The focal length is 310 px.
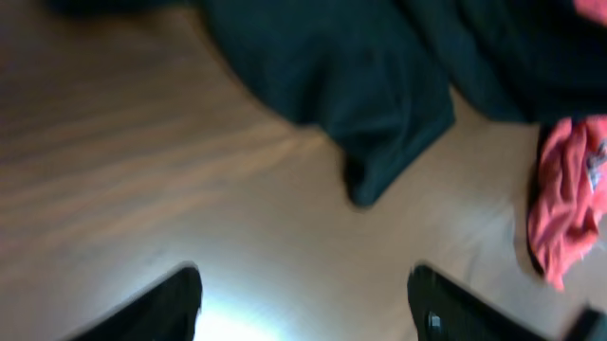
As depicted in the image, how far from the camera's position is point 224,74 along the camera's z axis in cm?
21.3

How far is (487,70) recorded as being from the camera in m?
0.330

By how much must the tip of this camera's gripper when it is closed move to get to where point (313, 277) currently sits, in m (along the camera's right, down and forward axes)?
(0.007, 0.049, 0.144)

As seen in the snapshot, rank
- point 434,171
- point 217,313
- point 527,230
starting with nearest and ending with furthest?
1. point 217,313
2. point 434,171
3. point 527,230

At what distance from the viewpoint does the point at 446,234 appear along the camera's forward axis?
309 millimetres

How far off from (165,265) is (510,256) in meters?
0.371

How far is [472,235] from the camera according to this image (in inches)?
12.94

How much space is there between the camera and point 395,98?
0.269 m

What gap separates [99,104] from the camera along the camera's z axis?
0.179 m

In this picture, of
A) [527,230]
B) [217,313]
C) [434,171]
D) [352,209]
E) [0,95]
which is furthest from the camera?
[527,230]

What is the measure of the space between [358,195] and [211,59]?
14.9 cm

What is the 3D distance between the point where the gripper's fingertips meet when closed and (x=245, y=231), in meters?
0.128

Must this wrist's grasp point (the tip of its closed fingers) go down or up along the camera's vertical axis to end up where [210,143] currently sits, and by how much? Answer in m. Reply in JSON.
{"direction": "up", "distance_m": 0.052}

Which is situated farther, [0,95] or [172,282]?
[0,95]

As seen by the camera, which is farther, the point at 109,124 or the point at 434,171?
the point at 434,171

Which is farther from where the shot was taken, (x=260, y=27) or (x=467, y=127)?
(x=467, y=127)

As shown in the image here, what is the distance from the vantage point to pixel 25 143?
0.163 meters

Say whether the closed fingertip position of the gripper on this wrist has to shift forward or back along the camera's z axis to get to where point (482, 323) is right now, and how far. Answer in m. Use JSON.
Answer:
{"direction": "back", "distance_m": 0.036}

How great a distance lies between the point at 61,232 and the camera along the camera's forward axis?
6.65 inches

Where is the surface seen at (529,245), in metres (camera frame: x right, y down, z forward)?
(0.276, 0.092, 0.375)

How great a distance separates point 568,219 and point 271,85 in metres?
0.375

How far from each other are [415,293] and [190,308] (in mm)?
64

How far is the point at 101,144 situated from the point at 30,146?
0.107 ft

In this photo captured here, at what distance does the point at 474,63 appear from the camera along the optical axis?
0.323 meters

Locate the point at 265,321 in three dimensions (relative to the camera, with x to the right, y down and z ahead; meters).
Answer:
(-0.029, 0.108, 0.221)

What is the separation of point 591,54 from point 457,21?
0.434 feet

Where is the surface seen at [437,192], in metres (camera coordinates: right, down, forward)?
(0.131, 0.021, 0.306)
